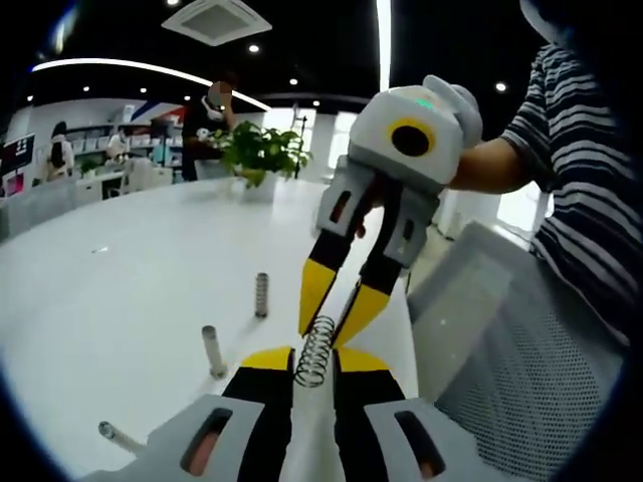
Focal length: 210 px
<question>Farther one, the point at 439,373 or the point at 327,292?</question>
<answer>point at 439,373</answer>
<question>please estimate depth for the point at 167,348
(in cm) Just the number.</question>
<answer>15.7</answer>
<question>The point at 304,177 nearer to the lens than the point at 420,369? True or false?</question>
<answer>False.</answer>
